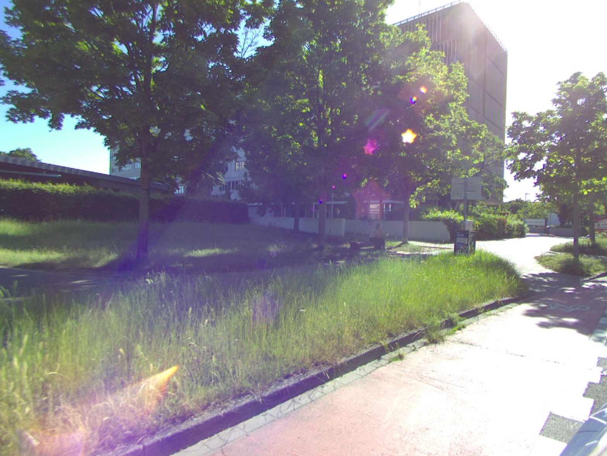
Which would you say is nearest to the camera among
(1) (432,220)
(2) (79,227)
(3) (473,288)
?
(3) (473,288)

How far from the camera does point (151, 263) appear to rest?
9334 millimetres

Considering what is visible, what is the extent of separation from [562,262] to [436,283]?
9.03 m

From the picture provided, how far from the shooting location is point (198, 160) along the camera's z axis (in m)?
8.96

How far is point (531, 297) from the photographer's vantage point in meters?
8.23

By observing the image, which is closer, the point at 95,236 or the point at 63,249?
the point at 63,249

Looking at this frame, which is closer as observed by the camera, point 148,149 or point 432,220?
point 148,149

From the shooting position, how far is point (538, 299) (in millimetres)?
8030

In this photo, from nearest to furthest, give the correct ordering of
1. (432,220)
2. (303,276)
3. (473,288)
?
(303,276) → (473,288) → (432,220)

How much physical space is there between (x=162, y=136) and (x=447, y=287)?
22.9 ft

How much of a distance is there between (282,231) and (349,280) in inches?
781

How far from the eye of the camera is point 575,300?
7897 millimetres

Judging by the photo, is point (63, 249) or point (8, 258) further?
point (63, 249)

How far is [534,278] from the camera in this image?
36.2ft

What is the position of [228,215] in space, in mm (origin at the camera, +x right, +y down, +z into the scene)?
(-5909, -941, 30341)

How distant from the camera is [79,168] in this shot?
95.2 feet

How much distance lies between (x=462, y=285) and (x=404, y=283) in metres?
1.81

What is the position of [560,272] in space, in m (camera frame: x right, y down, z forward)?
(7.98, 1.34, 12.25)

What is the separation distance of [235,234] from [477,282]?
13885 millimetres

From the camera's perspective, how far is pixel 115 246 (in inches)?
501

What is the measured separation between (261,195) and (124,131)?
1829 inches

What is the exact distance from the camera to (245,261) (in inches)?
417

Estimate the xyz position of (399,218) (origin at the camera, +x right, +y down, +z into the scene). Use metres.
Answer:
(7.12, -0.66, 28.90)
